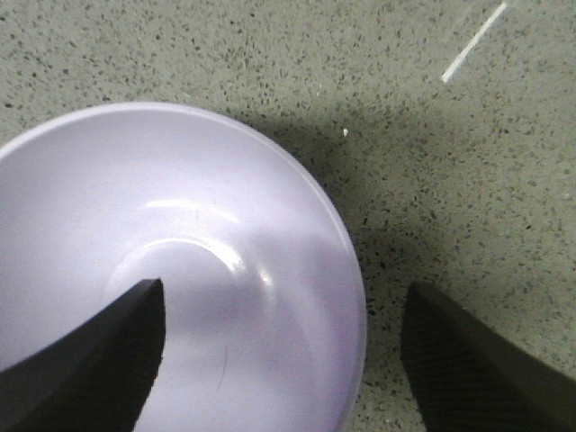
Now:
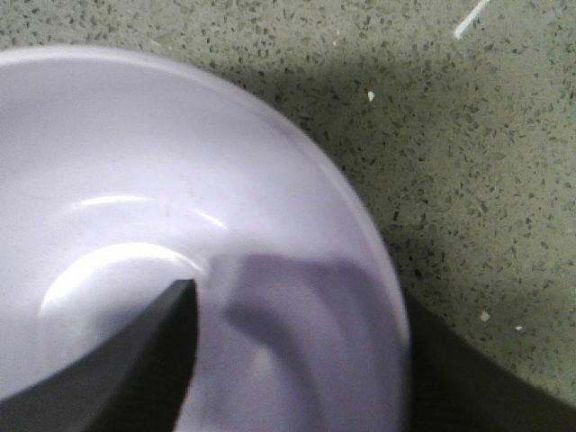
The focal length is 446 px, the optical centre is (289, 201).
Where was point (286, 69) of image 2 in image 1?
[282, 113]
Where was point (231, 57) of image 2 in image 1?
[242, 104]
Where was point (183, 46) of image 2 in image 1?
[206, 97]
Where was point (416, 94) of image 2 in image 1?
[379, 131]
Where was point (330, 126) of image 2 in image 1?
[315, 154]
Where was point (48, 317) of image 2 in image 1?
[110, 292]
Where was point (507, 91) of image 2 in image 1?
[449, 128]
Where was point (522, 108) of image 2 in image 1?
[461, 140]
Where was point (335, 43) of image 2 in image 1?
[318, 94]
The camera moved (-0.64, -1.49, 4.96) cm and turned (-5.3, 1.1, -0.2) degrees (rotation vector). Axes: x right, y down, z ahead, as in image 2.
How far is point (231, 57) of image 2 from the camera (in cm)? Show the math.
In image 1: (242, 104)
Lens distortion: small
Corrected for the turn = (242, 104) rotated by (5.3, -1.1, 0.2) degrees = (232, 59)
Parallax in y = 59 − 57 = 2 px, too small to triangulate
Estimated depth ≈ 15.4 cm
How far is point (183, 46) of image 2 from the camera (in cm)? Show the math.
In image 1: (206, 97)
Lens distortion: small
Corrected for the turn = (206, 97) rotated by (5.3, -1.1, 0.2) degrees = (195, 52)
Parallax in x = 195 − 183 = 12 px
Pixels from centre = 195 − 289 = -94 px
Depth = (focal length × move right − pixels from centre × move ahead) ÷ parallax = (446 × (-0.64) − (-94) × 4.96) ÷ 12 = (-285.44 − (-466.24)) ÷ 12 = 180.8 ÷ 12 = 15.1 cm
